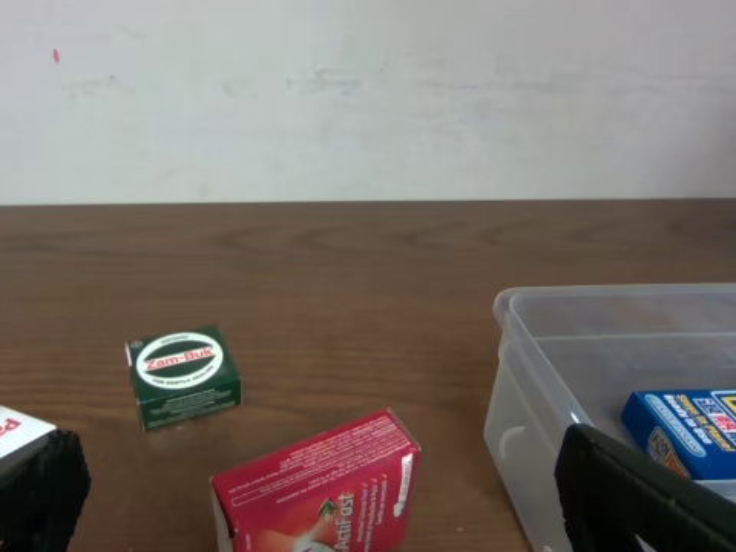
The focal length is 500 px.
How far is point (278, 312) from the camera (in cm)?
42.0
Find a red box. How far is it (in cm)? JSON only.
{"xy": [315, 499], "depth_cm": 19.5}
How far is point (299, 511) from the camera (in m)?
0.193
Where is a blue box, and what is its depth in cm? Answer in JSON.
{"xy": [721, 434], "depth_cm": 27.3}
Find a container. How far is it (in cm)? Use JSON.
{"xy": [601, 342], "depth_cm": 28.7}
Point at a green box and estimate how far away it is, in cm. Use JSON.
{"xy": [186, 377], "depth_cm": 31.3}
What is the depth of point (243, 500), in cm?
19.0
